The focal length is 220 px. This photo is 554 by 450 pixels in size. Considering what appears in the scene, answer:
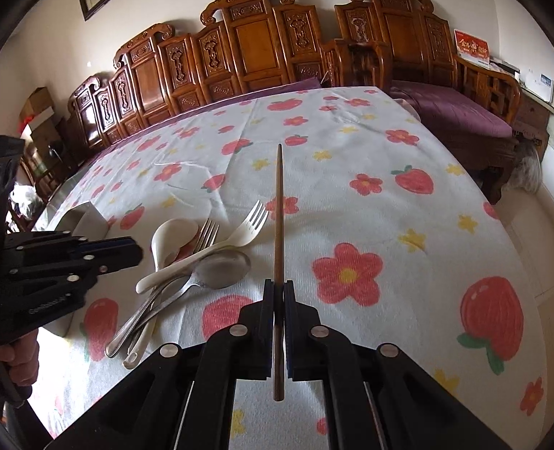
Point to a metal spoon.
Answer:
(221, 265)

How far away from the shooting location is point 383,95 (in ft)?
1.348

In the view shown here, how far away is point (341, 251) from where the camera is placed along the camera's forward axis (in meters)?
0.175

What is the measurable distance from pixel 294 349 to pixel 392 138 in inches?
12.32

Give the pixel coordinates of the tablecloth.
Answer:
[370,205]

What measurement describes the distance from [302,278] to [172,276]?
0.378ft

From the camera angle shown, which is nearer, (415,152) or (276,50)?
(415,152)

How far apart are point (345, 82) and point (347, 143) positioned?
1.350 ft

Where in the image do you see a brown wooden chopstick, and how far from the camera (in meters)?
[278, 212], 0.169 meters

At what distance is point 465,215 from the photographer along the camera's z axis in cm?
16.5

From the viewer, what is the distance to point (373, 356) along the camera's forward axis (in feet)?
0.208

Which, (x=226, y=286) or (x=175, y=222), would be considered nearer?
(x=226, y=286)

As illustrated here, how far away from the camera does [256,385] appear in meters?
0.118

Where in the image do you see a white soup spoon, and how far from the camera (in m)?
(172,238), 0.200 m

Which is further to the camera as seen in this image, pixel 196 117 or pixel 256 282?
pixel 196 117

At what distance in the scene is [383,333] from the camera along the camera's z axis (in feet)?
0.407

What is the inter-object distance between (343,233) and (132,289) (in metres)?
0.218

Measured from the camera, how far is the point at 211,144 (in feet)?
1.223

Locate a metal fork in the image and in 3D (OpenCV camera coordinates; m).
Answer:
(204, 238), at (-0.073, 0.013, 0.215)

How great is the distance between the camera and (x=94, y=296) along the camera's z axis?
196 millimetres

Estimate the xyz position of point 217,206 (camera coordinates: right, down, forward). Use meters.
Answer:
(-0.067, -0.021, 0.246)

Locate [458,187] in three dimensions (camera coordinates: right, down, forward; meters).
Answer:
(0.208, -0.045, 0.190)
